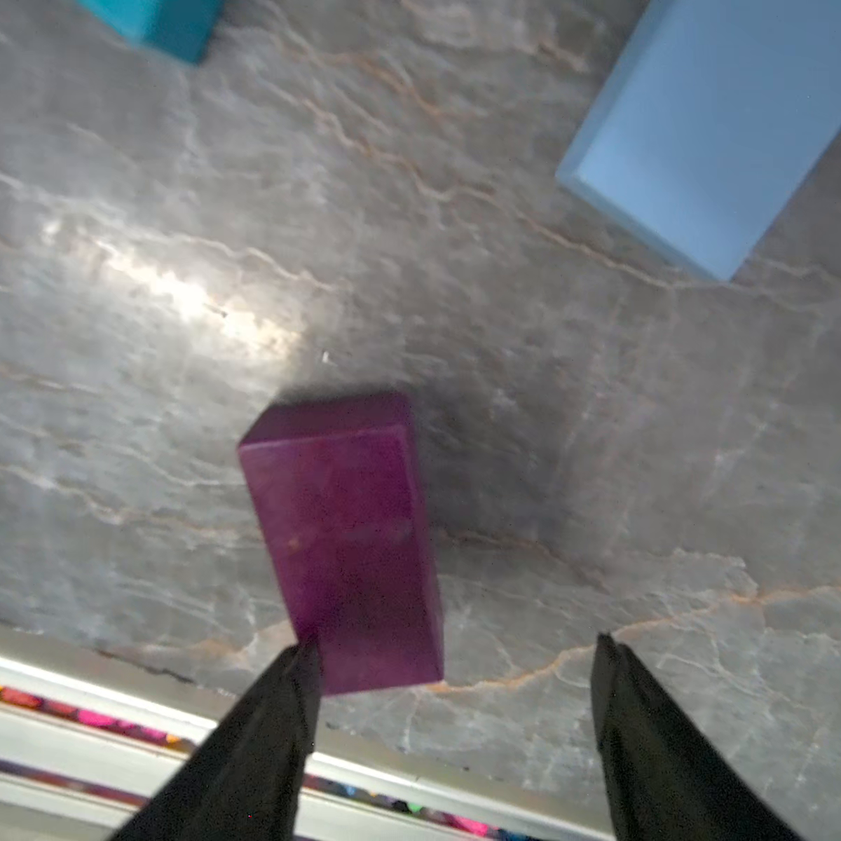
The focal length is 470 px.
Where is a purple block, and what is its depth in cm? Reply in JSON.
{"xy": [329, 457], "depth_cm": 8.1}
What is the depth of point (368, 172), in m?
0.077
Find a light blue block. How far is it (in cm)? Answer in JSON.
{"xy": [730, 94], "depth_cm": 6.3}
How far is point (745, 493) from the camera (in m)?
0.105
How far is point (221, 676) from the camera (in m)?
0.120
